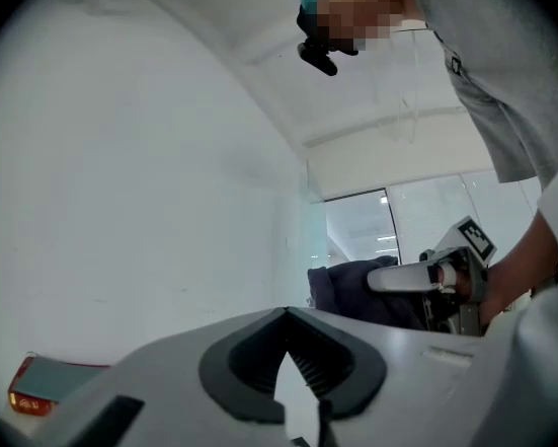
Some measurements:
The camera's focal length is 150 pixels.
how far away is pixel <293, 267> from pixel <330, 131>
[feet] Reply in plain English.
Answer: Taking depth into account, pixel <330, 131> and pixel <293, 267> are 7.4 feet apart.
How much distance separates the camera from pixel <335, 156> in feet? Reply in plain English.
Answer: Seen from the camera, pixel <335, 156> lies at a depth of 7.8 feet.
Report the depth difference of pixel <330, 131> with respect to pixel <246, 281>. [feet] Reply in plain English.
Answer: The range offset of pixel <330, 131> beyond pixel <246, 281> is 4.9 feet.
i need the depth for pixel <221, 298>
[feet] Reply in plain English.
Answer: The camera is separated from pixel <221, 298> by 2.0 feet.
